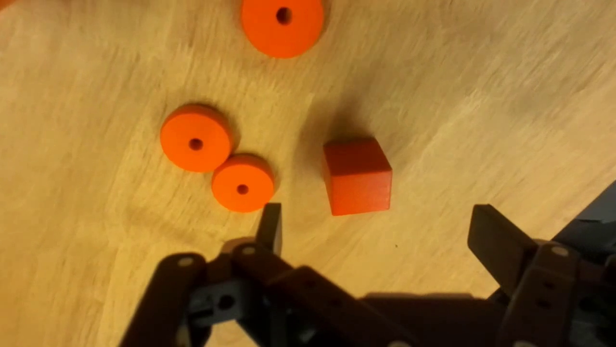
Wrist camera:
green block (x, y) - can't see any green block
block position in the image - (x=361, y=193)
